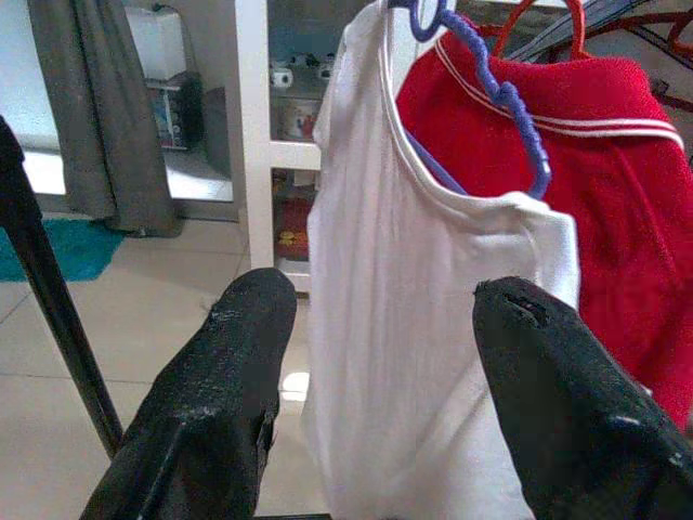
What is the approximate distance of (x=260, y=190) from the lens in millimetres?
951

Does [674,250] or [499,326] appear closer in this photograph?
[499,326]

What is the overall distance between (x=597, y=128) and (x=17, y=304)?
1.213 m

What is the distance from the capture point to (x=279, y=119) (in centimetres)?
90.9

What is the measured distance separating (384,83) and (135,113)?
3.021 ft

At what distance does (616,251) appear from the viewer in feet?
0.618

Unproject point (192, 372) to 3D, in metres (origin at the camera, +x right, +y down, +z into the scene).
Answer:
(-0.024, 0.016, 0.066)

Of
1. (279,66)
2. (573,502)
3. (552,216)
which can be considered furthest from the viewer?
(279,66)

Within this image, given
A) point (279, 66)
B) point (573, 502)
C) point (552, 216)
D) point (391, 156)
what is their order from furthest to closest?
1. point (279, 66)
2. point (391, 156)
3. point (552, 216)
4. point (573, 502)

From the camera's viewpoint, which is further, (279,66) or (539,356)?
(279,66)

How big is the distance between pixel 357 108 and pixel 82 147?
3.229 feet

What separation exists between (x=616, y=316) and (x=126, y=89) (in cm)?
110.0

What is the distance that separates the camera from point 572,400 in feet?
0.209

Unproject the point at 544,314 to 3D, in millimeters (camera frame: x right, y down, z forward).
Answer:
(33, 8, 74)

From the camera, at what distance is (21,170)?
306mm

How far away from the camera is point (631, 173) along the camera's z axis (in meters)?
0.186

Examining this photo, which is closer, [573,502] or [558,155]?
[573,502]

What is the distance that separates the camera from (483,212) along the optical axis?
0.630ft

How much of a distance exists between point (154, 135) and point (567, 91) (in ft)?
3.458

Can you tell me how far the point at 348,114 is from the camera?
339 millimetres

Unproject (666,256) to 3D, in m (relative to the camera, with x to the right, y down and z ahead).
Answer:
(0.126, -0.004, 0.174)

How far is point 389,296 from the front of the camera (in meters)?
0.329

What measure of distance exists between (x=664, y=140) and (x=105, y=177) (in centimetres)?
118.6
